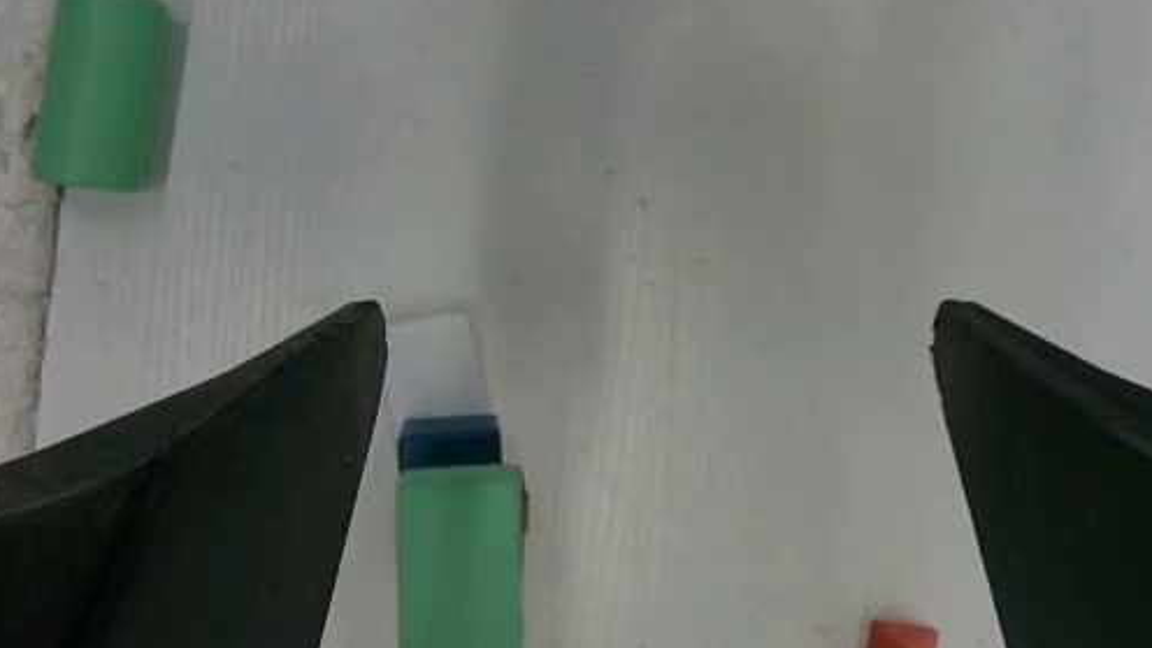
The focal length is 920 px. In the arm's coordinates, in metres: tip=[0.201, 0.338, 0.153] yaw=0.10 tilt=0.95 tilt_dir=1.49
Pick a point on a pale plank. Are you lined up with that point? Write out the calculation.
Pale plank: at (442, 342)
Spot straight below the gripper: (552, 265)
Offset right in the picture ~ -0.037 m
Offset up in the picture ~ -0.024 m
Picture right, in the arm's axes = (cos(yaw), sin(yaw)) = (cos(0.10), sin(0.10)) = (0.995, 0.100)
Picture up, in the arm's axes = (-sin(yaw), cos(yaw)) = (-0.100, 0.995)
Move = offset right * picture right + offset up * picture up = -0.037 * (0.995, 0.100) + (-0.024) * (-0.100, 0.995) = (-0.034, -0.028) m
Target = tip + move = (0.201, 0.338) + (-0.034, -0.028) = (0.167, 0.310) m
Length of the move = sqrt((-0.034)**2 + (-0.028)**2) = 0.044 m
Lined up (within 0.02 m)? 0.044 >= 0.02, so no
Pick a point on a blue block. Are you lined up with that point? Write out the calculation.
Blue block: at (451, 437)
Spot straight below the gripper: (552, 265)
Offset right in the picture ~ -0.033 m
Offset up in the picture ~ -0.049 m
Picture right, in the arm's axes = (cos(yaw), sin(yaw)) = (cos(0.10), sin(0.10)) = (0.995, 0.100)
Picture up, in the arm's axes = (-sin(yaw), cos(yaw)) = (-0.100, 0.995)
Move = offset right * picture right + offset up * picture up = -0.033 * (0.995, 0.100) + (-0.049) * (-0.100, 0.995) = (-0.028, -0.052) m
Target = tip + move = (0.201, 0.338) + (-0.028, -0.052) = (0.173, 0.286) m
Length of the move = sqrt((-0.028)**2 + (-0.052)**2) = 0.059 m
Lined up (within 0.02 m)? 0.059 >= 0.02, so no
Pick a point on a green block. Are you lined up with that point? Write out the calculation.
Green block: at (463, 595)
Spot straight below the gripper: (552, 265)
Offset right in the picture ~ -0.031 m
Offset up in the picture ~ -0.076 m
Picture right, in the arm's axes = (cos(yaw), sin(yaw)) = (cos(0.10), sin(0.10)) = (0.995, 0.100)
Picture up, in the arm's axes = (-sin(yaw), cos(yaw)) = (-0.100, 0.995)
Move = offset right * picture right + offset up * picture up = -0.031 * (0.995, 0.100) + (-0.076) * (-0.100, 0.995) = (-0.023, -0.079) m
Target = tip + move = (0.201, 0.338) + (-0.023, -0.079) = (0.178, 0.259) m
Length of the move = sqrt((-0.023)**2 + (-0.079)**2) = 0.082 m
Lined up (within 0.02 m)? 0.082 >= 0.02, so no
